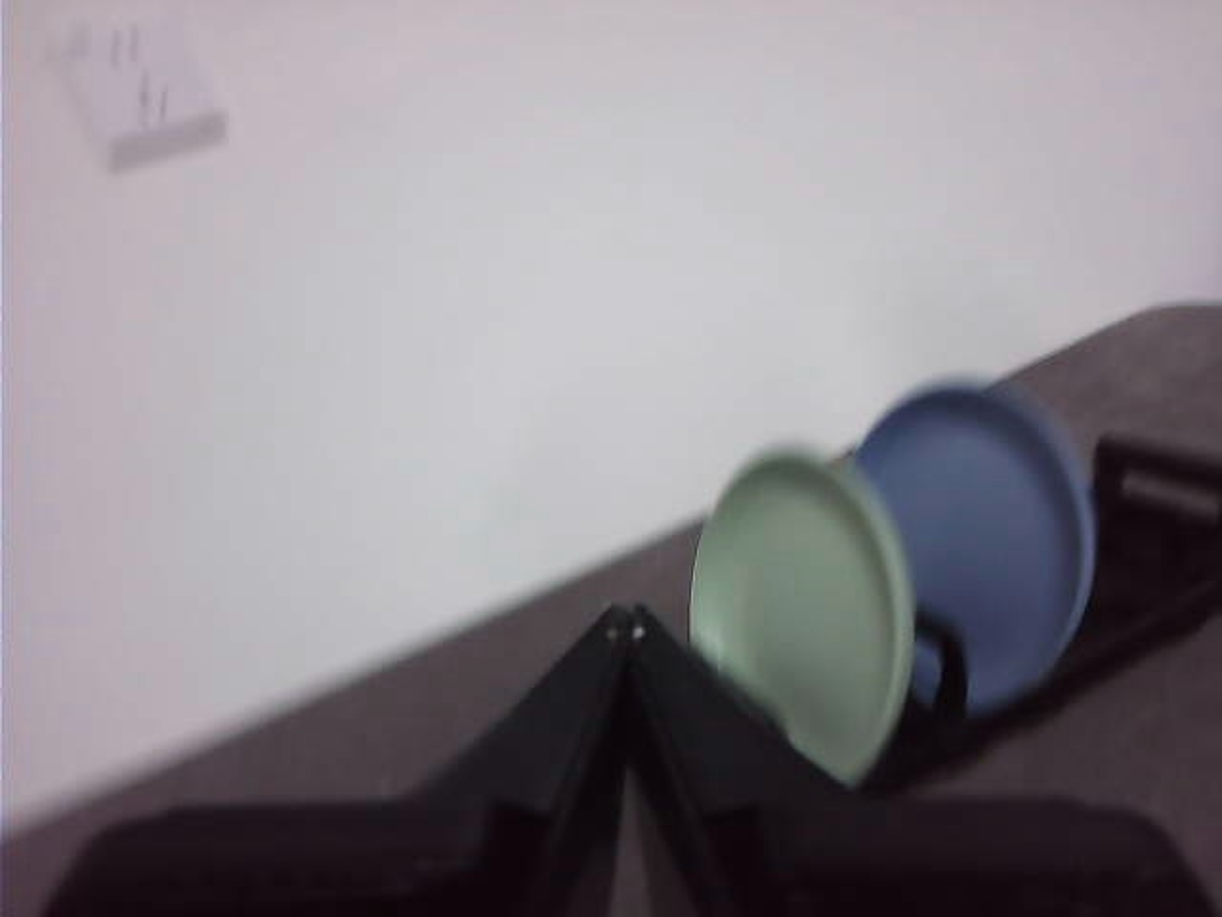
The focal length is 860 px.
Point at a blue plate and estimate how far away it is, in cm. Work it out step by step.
Location: (978, 476)
Edges: (935, 389), (1054, 662)
Span in pixels = √((1054 - 935)² + (662 - 389)²) = 298 px
Actual span ≈ 17.5 cm
Depth = focal length × actual span / span in pixels = 860 × 17.5 / 298 = 50.5 cm
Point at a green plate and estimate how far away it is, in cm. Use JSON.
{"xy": [799, 581], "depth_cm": 51.0}
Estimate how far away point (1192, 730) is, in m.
0.46
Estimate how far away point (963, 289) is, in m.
0.95
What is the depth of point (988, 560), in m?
0.51
